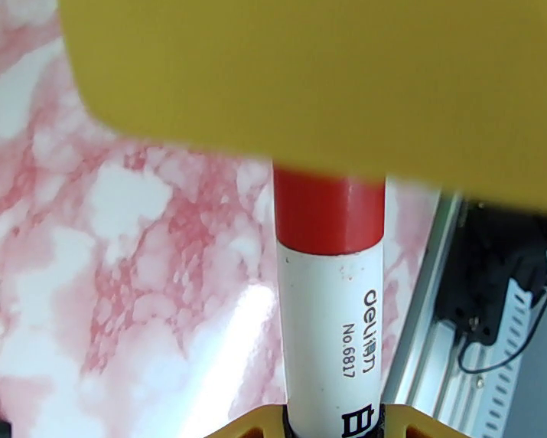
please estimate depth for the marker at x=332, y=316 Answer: Around 7.1 centimetres.
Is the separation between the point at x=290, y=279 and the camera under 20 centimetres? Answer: yes
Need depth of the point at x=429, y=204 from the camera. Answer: 38.3 centimetres or so.
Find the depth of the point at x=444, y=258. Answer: Somewhere near 38.0 centimetres.
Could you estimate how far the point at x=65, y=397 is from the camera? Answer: Its depth is about 22.8 centimetres.
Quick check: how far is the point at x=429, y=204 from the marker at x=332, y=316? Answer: My estimate is 33.2 centimetres.
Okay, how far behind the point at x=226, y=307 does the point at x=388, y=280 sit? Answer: About 6.2 centimetres further away.
